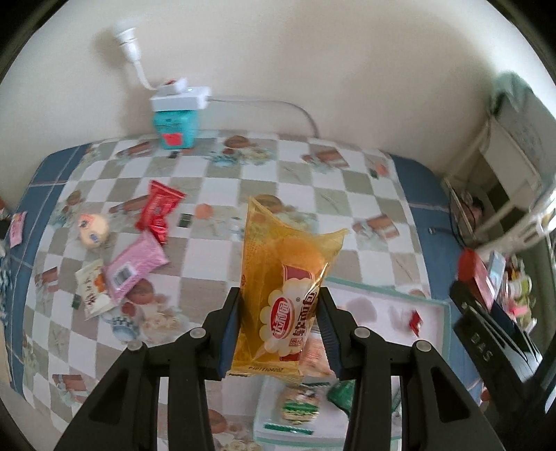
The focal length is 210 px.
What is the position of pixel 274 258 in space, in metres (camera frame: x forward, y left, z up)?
(0.099, 0.001, -0.009)

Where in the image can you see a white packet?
(91,291)

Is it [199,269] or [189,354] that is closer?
[189,354]

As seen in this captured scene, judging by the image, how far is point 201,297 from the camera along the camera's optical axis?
0.868ft

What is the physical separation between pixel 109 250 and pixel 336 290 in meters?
0.361

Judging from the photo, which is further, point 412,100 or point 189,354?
point 412,100

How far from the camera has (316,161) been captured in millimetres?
415

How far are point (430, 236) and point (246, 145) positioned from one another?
436mm

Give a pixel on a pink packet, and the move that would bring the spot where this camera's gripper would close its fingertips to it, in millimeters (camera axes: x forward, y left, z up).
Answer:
(134, 269), offset (104, 189, -6)

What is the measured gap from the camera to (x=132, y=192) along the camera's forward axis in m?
0.325

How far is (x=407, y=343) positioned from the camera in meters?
0.261

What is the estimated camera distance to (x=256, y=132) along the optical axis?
1.423ft

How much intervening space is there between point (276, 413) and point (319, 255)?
0.760ft

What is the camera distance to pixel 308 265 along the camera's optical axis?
10.1 centimetres

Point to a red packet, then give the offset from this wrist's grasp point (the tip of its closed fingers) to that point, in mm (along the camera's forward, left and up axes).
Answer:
(159, 209), offset (137, 166, 75)

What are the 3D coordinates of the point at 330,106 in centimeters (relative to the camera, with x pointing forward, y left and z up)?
(38.3, -11.4, 28.1)

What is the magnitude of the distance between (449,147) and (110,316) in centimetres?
85.2

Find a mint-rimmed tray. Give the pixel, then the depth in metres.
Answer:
(392, 294), 0.277 metres

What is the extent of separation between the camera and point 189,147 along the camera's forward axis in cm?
39.1

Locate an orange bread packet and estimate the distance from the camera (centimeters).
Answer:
(284,298), 9.4 centimeters

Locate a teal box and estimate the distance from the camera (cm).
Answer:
[175, 128], 33.5 cm

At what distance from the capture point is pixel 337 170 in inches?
16.22

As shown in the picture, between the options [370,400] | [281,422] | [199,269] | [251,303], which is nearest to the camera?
[370,400]
